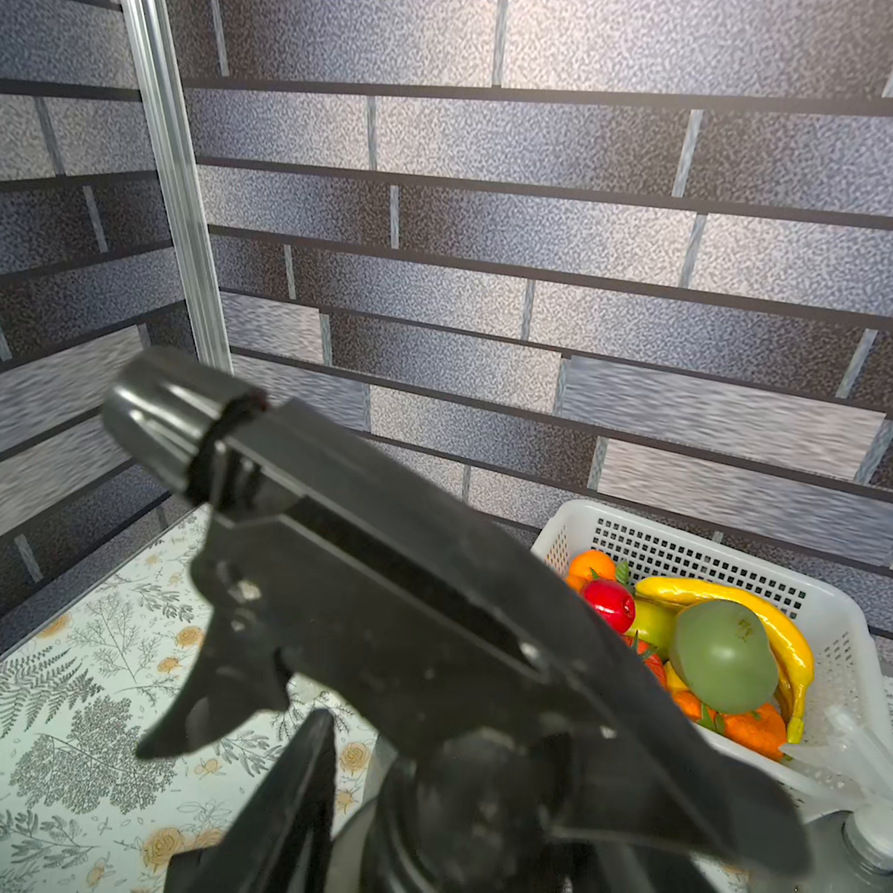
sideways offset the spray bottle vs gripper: 10.9 inches to the right
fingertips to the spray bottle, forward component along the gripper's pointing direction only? 5.0 inches
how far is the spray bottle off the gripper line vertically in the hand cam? 10.7 inches down
